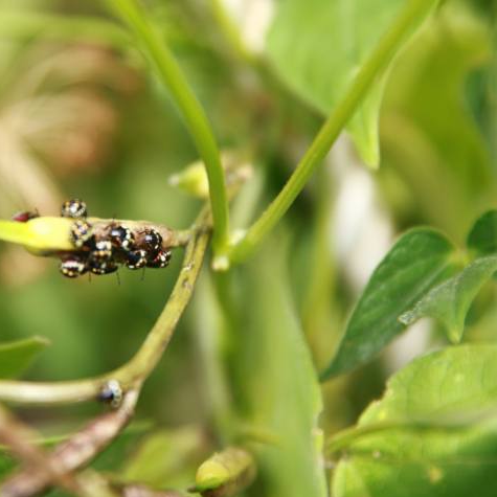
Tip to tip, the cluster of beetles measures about 1.9 cm.
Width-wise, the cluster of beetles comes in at 0.6 cm.
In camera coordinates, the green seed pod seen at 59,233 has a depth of 8.2 cm.
